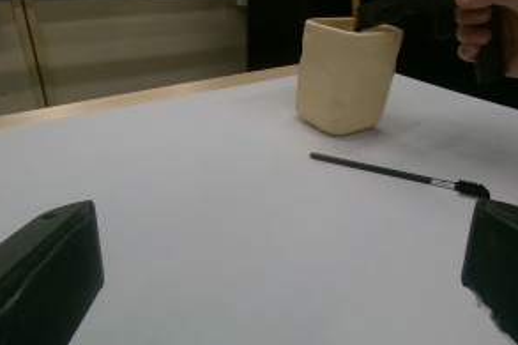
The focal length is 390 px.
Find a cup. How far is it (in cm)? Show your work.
Pixel: (349, 57)
Endpoints: (334, 133), (353, 30)
Apparent span = √((353 - 334)² + (133 - 30)²) = 105 px
Real span ≈ 10.4 cm
Depth = focal length × real span / apparent span = 390 × 10.4 / 105 = 38.6 cm
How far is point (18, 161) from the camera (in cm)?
34.1
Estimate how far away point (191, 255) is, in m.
0.254
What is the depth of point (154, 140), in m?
0.393
